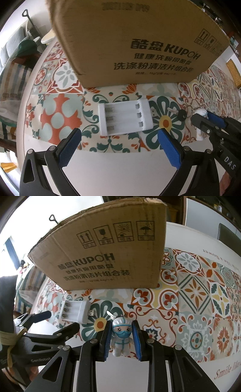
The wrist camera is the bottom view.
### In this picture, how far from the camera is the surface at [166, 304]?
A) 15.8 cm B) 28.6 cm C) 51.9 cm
A) 15.8 cm

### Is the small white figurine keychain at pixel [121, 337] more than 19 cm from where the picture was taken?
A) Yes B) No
B) No

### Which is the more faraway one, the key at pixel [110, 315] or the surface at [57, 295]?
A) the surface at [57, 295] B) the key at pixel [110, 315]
A) the surface at [57, 295]

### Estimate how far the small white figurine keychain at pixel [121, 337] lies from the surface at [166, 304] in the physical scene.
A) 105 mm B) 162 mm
A) 105 mm

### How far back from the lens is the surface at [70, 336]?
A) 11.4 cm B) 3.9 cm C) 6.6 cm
A) 11.4 cm

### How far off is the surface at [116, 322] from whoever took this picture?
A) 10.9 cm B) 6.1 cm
A) 10.9 cm

